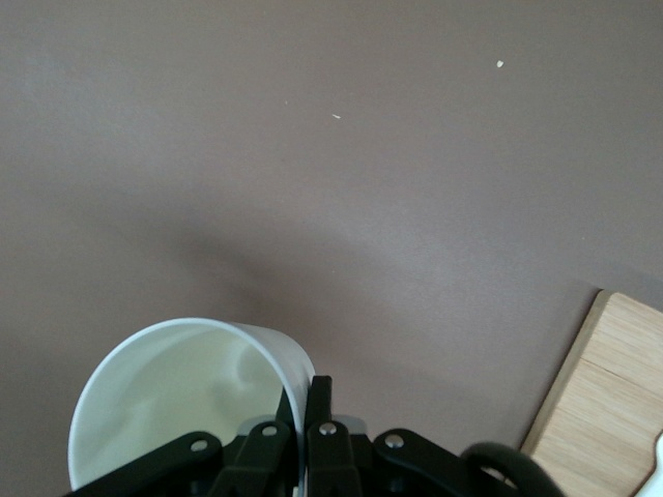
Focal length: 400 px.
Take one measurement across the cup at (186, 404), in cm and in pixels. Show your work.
Actual size ≈ 7.6 cm
Opposite edges: (78, 402), (304, 407)
Size in pixels = √((304 − 78)² + (407 − 402)²) = 226 px
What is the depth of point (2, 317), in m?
0.308
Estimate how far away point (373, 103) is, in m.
0.297
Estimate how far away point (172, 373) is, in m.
0.173
